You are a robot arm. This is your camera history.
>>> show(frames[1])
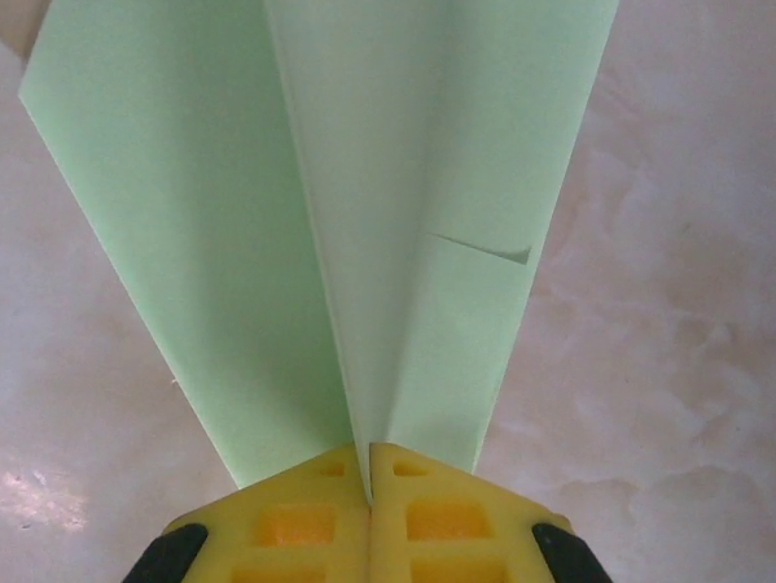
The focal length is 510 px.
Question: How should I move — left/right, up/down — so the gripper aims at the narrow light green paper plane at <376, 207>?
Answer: right by 2 mm, up by 42 mm

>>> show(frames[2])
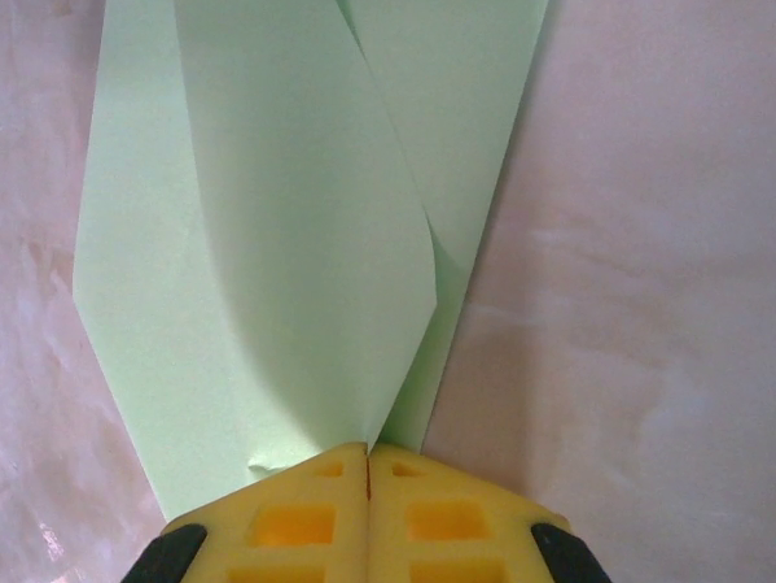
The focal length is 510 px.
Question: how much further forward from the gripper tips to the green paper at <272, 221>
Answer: about 24 mm

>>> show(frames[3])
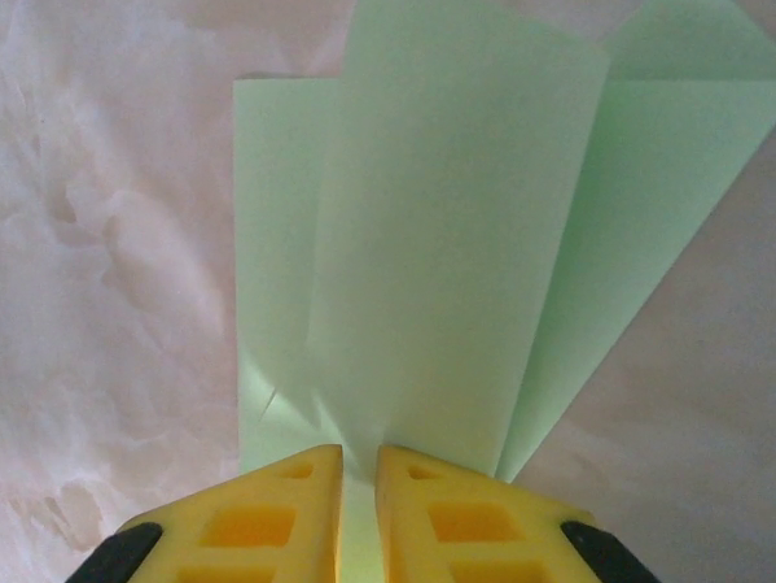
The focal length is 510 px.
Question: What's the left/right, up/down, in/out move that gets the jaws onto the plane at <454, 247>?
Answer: right by 13 mm, up by 44 mm, forward by 0 mm

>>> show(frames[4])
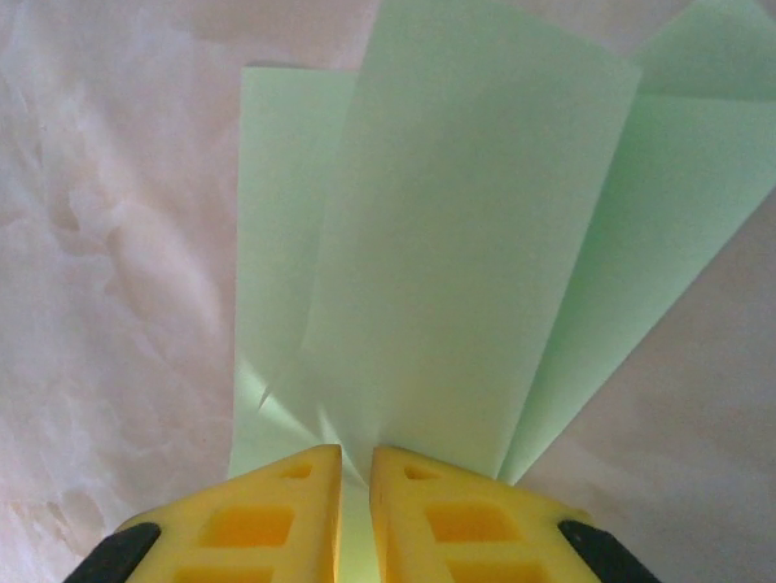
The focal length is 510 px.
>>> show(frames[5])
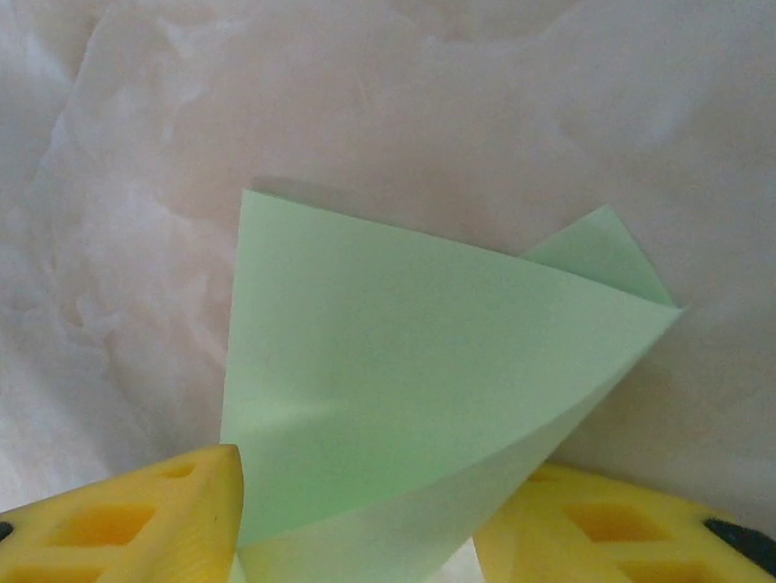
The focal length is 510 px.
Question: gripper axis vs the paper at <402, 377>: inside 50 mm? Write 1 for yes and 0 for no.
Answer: 1

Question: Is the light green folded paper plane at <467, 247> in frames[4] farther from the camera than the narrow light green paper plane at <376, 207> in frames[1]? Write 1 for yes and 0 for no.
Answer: 0

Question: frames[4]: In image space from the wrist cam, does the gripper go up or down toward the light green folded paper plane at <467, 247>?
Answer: up

